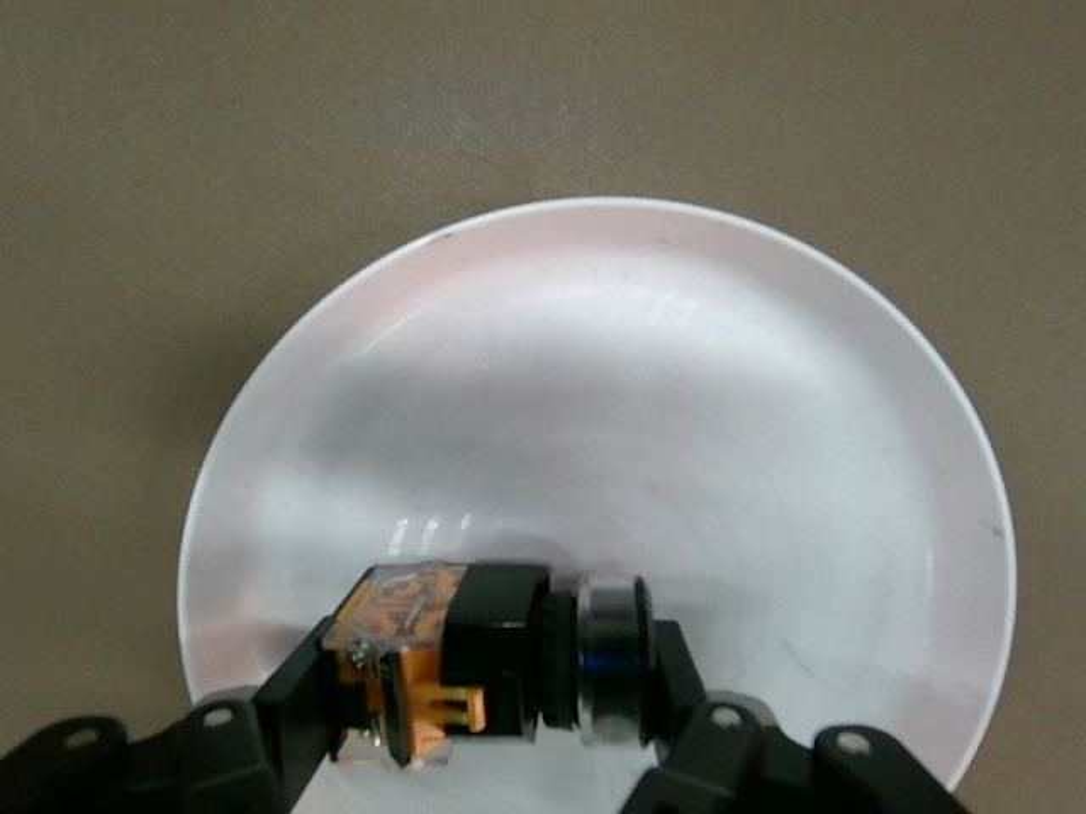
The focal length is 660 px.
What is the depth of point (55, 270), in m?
0.15
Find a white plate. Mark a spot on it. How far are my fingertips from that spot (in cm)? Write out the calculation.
Where the fingertips would meet: pixel (503, 648), depth ~ 16.4 cm
White plate: pixel (654, 389), depth ~ 15.2 cm
Forward = object depth - fingertip depth = 15.2 - 16.4 = -1.2 cm
Right of the fingertips ~ 3.6 cm
Down from the fingertips ~ -6.4 cm
Distance = sqrt(forward**2 + right**2 + down**2) = sqrt((-1.2)**2 + 3.6**2 + (-6.4)**2) = 7.4 cm
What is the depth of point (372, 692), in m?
0.13
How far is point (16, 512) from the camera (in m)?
0.16
